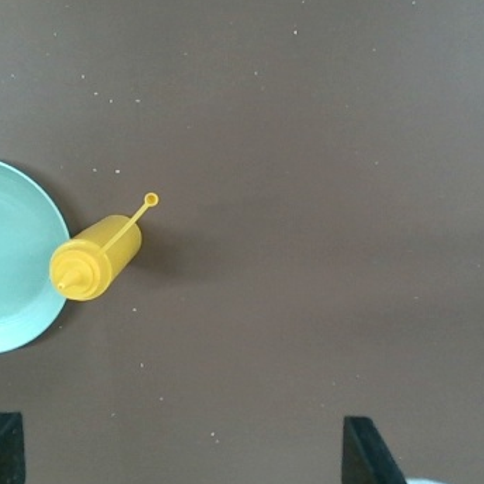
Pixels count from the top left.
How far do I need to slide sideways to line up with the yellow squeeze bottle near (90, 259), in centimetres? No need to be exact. I'd say 8 centimetres left.
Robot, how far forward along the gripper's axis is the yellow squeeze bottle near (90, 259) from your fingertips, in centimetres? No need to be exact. 23 centimetres or so.
